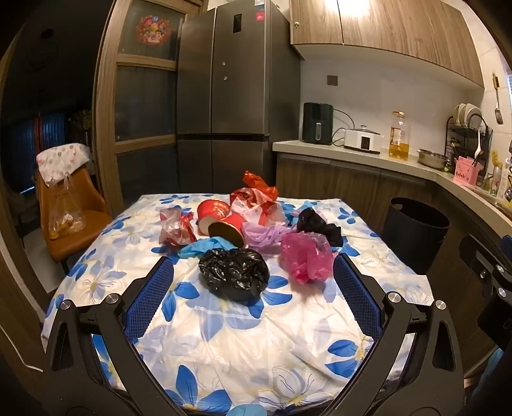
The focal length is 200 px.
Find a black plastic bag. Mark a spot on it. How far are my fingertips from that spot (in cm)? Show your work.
Where the fingertips would meet: at (253, 254), depth ≈ 13.1 cm
Black plastic bag: at (234, 274), depth ≈ 26.4 cm
Ahead = object depth − fingertip depth = 26.4 − 13.1 = 13.3 cm
Right of the fingertips ≈ -2.8 cm
Down from the fingertips ≈ 6.5 cm
Straight-line distance = √(ahead² + right² + down²) = √(13.3² + (-2.8)² + 6.5²) = 15.1 cm
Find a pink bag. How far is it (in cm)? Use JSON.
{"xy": [306, 258], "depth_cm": 28.3}
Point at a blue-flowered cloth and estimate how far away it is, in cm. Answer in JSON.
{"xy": [224, 336], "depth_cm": 20.6}
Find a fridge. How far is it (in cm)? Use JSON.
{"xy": [224, 96], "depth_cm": 101.1}
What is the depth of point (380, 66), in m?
1.01
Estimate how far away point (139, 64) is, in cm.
86.9
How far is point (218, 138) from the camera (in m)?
1.13
